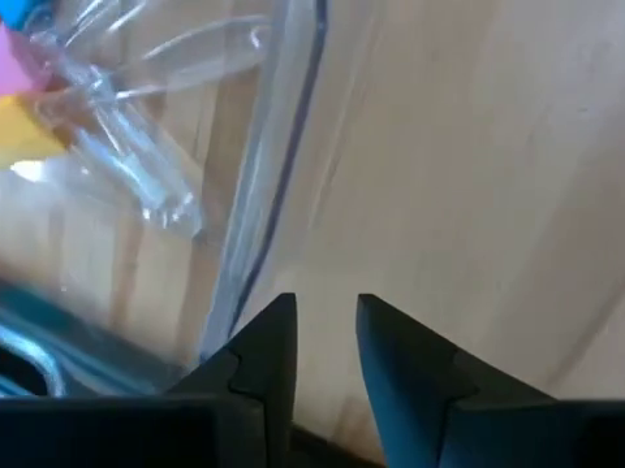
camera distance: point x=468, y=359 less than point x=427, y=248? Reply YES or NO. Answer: YES
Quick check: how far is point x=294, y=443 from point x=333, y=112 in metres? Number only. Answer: 0.165
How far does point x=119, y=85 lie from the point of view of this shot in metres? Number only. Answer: 0.183
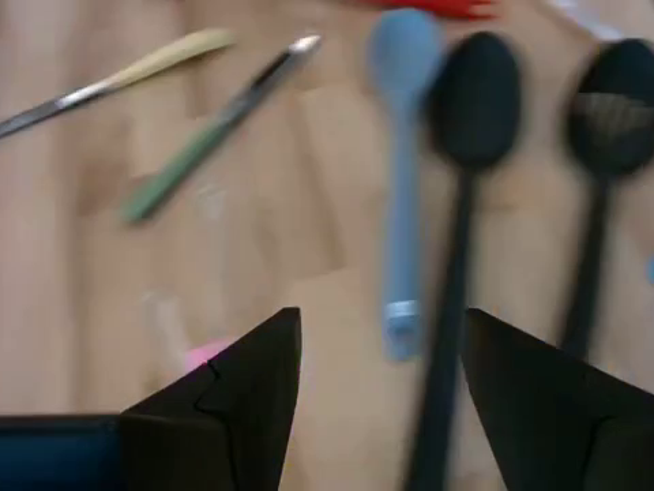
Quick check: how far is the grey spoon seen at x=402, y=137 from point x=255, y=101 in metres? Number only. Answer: 0.121
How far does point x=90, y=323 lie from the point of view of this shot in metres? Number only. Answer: 0.275
